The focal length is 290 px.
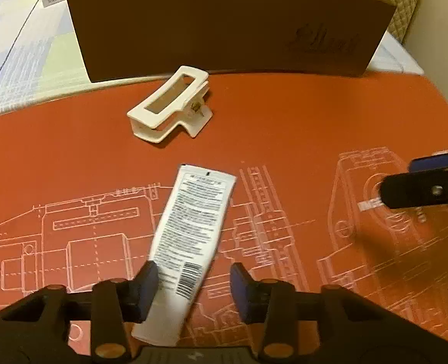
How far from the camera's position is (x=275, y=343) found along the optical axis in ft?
0.208

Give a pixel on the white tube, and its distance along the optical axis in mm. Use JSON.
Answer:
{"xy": [190, 243], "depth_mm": 192}

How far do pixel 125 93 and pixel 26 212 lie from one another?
0.154 m

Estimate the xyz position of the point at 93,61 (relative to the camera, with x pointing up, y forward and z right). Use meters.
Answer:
(0.125, 0.252, -0.129)

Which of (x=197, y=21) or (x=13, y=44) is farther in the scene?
(x=13, y=44)

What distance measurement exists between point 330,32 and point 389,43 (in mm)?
255

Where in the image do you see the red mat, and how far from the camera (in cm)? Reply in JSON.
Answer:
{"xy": [9, 169], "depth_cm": 21.5}

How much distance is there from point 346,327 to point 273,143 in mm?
210

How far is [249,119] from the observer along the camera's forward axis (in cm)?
27.4

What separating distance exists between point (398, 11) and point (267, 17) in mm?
785

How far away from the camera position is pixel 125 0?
0.667 ft

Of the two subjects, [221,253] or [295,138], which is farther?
[295,138]

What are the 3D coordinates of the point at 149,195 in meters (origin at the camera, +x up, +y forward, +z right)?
(-0.010, 0.220, -0.058)

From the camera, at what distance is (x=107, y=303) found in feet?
0.264

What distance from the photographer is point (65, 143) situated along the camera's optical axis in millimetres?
236

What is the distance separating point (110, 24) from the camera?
0.221 metres

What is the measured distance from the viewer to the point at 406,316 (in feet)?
0.620

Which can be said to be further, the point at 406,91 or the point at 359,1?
the point at 406,91

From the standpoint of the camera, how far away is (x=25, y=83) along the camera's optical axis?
10.69 inches
